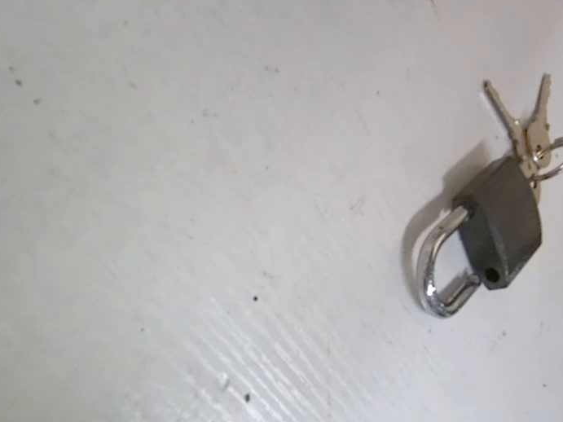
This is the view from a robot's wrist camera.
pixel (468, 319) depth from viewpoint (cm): 16.8
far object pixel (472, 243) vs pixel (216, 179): pixel (472, 243)
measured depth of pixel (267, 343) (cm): 12.0
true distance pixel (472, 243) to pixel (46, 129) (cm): 12.3
